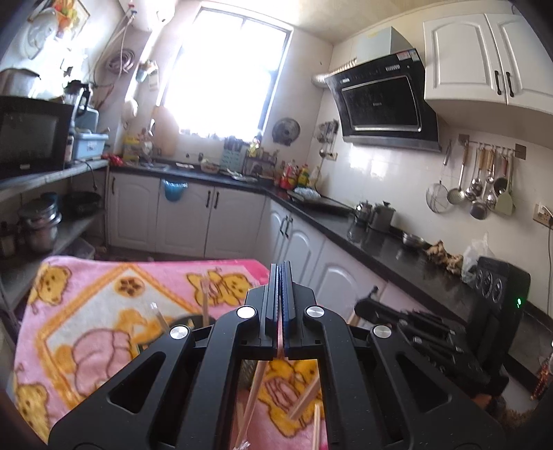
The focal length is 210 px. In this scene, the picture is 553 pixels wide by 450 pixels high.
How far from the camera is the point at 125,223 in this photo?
1334 mm

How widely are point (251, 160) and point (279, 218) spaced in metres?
0.84

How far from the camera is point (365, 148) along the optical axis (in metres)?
1.50

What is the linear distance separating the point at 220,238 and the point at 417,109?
5.406ft

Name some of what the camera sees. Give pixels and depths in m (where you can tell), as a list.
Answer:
- range hood (379, 103): 1.119 m
- pink bear-print blanket (86, 311)

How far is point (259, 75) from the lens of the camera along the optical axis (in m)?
1.94

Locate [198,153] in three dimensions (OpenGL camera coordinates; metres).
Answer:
(-0.745, 0.651, -1.897)

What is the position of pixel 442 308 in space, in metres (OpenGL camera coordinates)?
(0.434, -0.230, -0.394)

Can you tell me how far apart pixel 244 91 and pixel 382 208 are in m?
1.80

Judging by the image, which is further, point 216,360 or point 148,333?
point 148,333

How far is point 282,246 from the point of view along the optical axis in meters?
1.36

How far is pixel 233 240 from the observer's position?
1.71 m

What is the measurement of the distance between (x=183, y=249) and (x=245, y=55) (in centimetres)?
209.5

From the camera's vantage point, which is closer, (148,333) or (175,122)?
(148,333)

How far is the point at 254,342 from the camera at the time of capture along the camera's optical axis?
6.6 cm

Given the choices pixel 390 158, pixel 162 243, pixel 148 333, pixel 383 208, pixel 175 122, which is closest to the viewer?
pixel 148 333

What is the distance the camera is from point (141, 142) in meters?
1.49

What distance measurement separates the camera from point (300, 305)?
0.274 feet
